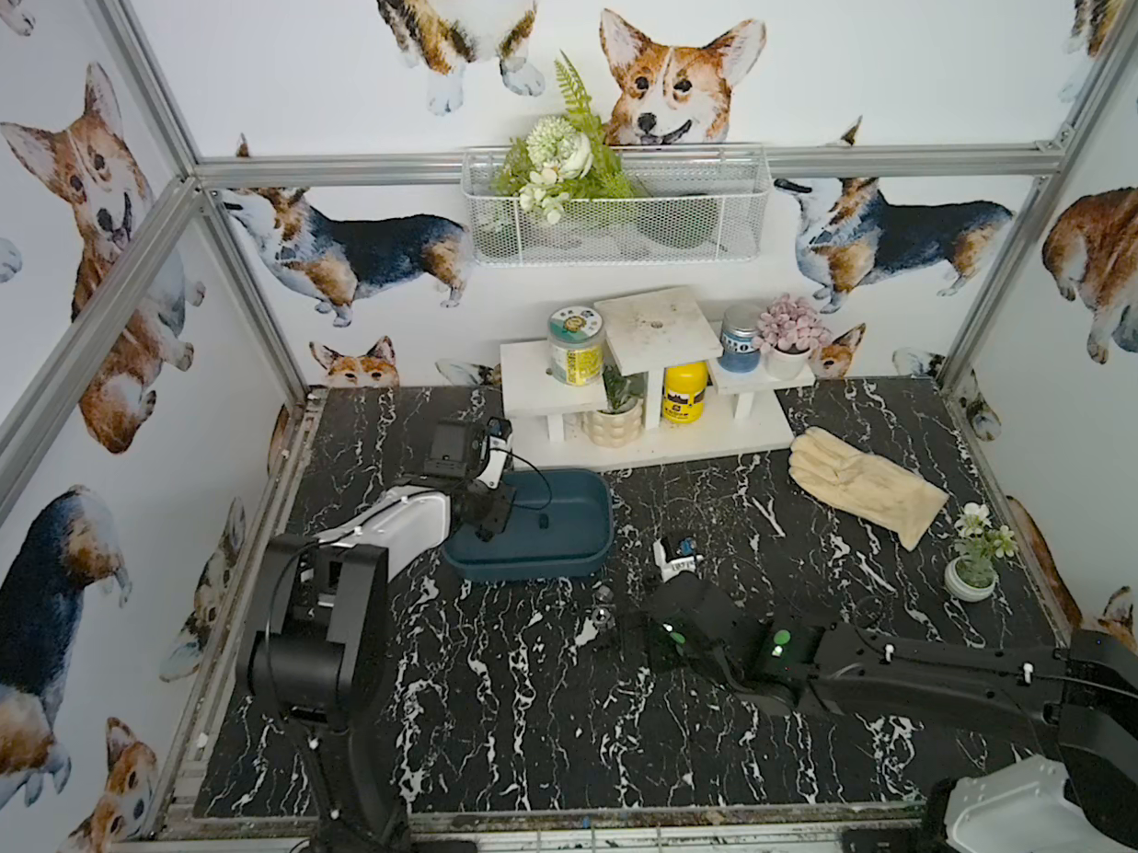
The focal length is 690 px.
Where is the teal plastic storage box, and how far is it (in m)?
(559, 524), 1.054 m
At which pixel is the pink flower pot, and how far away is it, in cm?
(787, 334), 94.6 cm
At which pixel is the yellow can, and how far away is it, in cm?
(686, 385), 109.5 cm
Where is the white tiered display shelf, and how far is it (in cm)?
(664, 387), 109.9 cm
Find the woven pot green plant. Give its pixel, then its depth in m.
(619, 424), 1.081 m
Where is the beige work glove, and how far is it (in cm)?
(886, 495), 108.4 cm
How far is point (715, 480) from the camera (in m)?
1.11
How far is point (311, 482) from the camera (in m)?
1.11
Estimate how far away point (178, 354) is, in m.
0.92
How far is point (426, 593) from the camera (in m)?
0.98
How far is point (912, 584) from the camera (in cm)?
98.3
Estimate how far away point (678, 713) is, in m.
0.87
